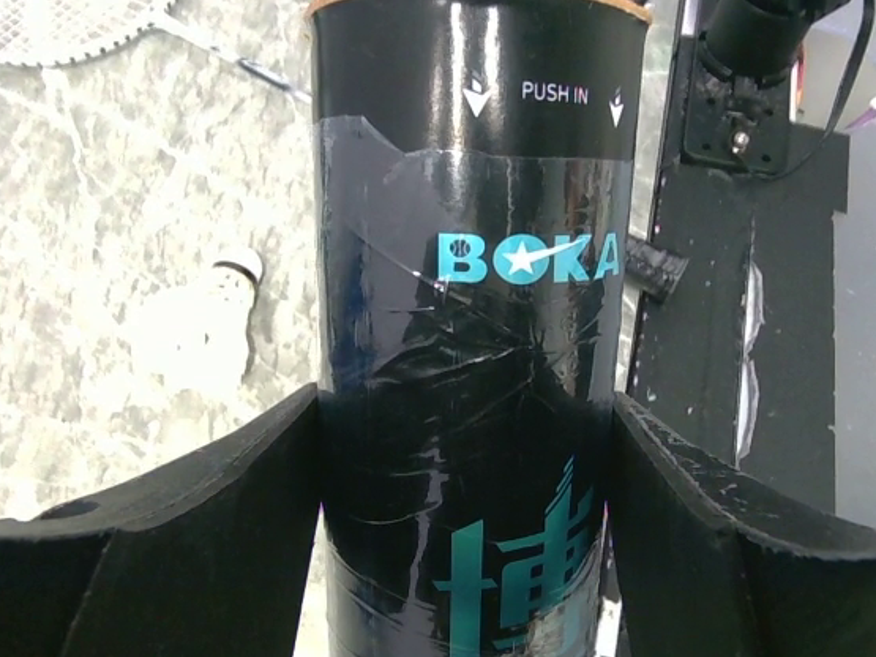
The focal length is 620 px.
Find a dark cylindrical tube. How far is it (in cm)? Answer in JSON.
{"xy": [477, 92], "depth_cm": 9.1}
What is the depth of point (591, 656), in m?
0.138
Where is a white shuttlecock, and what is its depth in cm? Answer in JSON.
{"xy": [190, 332], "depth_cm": 35.3}
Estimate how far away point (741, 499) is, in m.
0.083
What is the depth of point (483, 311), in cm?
10.0
